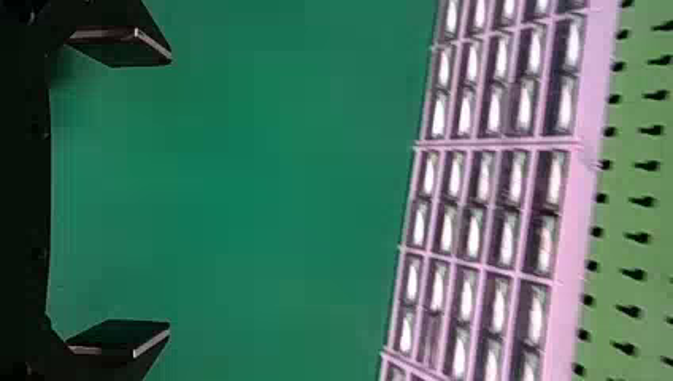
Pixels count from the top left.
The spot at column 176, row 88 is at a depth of thirty centimetres.
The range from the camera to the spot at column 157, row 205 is thirty centimetres.
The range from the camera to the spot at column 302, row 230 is forty-one centimetres.
